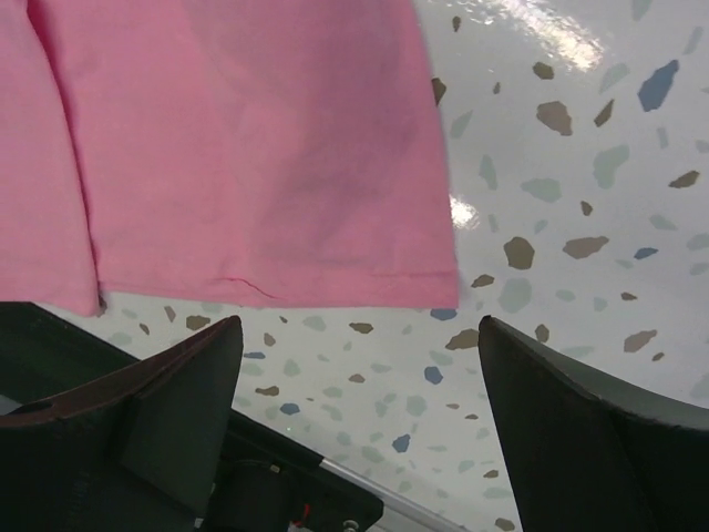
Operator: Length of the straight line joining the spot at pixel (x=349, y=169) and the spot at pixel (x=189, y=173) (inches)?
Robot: about 4 inches
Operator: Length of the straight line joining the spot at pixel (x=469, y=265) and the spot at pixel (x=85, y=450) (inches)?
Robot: about 8 inches
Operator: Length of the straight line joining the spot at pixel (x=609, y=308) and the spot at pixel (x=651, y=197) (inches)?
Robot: about 3 inches
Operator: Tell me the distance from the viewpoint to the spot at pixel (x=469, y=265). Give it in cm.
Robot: about 25 centimeters
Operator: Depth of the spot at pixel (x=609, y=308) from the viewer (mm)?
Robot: about 252 millimeters
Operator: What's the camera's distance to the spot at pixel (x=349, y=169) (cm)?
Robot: about 23 centimeters
